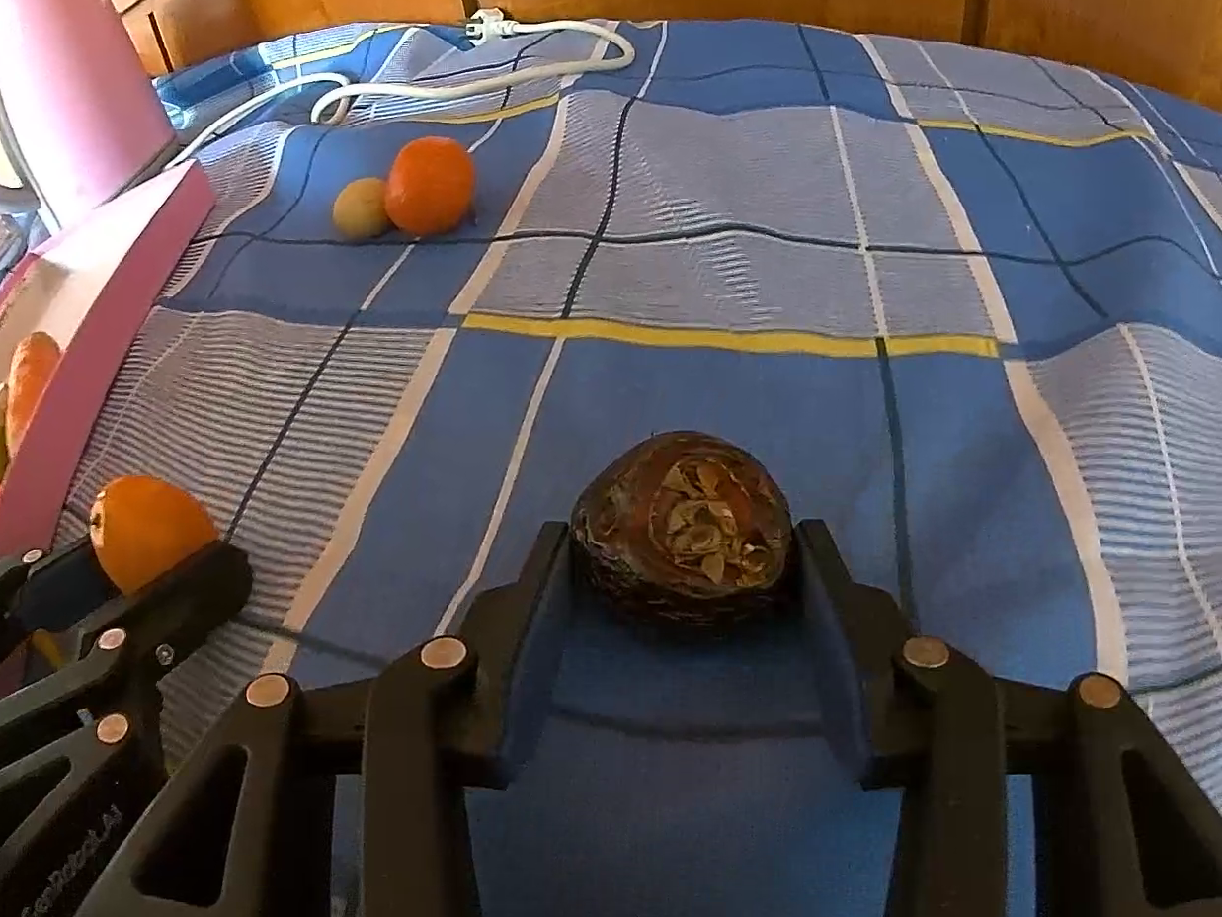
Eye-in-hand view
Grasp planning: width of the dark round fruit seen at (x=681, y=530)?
4.1 centimetres
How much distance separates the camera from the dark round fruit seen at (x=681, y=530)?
10.5 centimetres
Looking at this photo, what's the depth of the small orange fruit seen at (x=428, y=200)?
20.2 centimetres
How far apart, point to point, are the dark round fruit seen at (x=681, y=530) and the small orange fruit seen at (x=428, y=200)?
16.2 centimetres
